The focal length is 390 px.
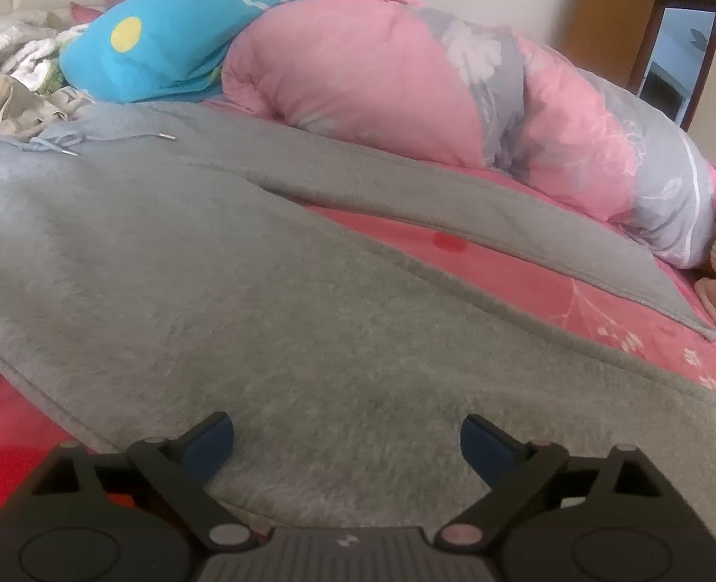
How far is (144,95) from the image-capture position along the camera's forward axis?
458 millimetres

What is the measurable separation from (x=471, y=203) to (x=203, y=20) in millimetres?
431

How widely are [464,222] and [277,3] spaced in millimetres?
384

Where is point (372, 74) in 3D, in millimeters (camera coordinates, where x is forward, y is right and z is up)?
(473, 21, 293)

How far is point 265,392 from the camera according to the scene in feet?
0.532

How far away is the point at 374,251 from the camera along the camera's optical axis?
0.278 m

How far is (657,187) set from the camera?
0.515 metres

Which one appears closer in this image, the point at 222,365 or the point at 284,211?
the point at 222,365

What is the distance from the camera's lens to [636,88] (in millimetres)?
2017

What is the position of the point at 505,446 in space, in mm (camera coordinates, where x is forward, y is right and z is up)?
(105, 44, -45)

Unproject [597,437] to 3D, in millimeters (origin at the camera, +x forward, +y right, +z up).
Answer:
(187, 141, -82)

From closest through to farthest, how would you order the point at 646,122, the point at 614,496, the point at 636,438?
the point at 614,496
the point at 636,438
the point at 646,122

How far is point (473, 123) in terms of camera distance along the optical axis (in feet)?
1.753

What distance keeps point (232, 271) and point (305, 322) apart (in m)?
0.055

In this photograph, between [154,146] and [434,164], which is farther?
[434,164]

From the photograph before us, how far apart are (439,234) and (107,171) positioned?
0.990 ft

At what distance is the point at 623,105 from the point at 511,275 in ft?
1.595

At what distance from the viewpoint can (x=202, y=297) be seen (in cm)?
19.7

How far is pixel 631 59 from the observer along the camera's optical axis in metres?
1.861

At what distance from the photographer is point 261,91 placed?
512mm

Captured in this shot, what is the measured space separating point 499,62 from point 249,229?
48.4 cm

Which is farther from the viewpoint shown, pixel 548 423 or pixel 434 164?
pixel 434 164

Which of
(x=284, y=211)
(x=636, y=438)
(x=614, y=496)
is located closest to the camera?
(x=614, y=496)
